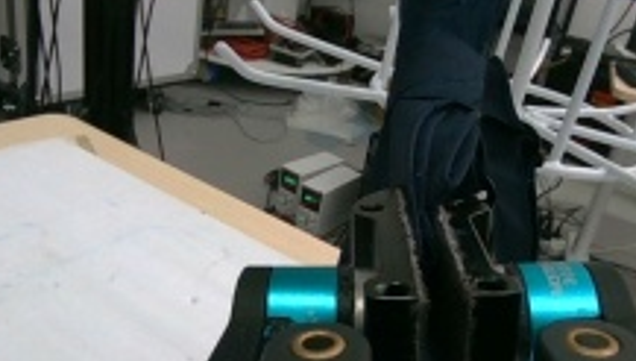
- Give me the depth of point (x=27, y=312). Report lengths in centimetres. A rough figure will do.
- Roughly 39 cm
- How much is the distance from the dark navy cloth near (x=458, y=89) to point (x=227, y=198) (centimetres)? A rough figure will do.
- Roughly 49 cm
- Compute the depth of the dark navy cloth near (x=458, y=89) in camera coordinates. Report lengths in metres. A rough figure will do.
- Roughly 0.13 m
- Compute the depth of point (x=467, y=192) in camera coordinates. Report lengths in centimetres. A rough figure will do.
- Roughly 13 cm
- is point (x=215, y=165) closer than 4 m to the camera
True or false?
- True
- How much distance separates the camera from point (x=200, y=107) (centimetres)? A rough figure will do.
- Roughly 276 cm
